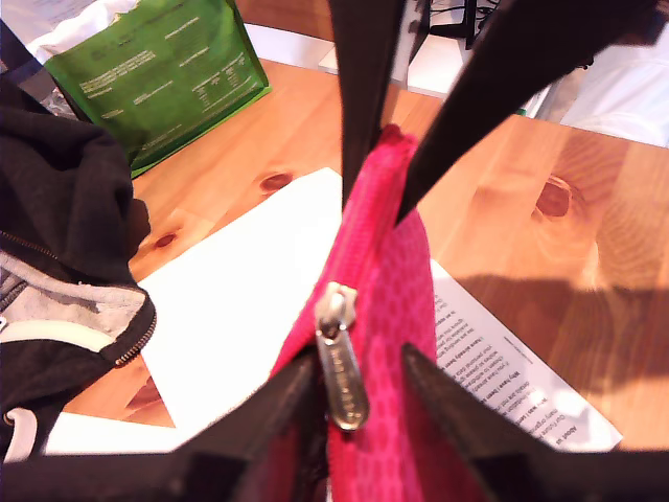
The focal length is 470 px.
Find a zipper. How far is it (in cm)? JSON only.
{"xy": [336, 307], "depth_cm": 11.5}
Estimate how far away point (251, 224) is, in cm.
40.1
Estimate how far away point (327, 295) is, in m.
0.118
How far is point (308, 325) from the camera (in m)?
0.118
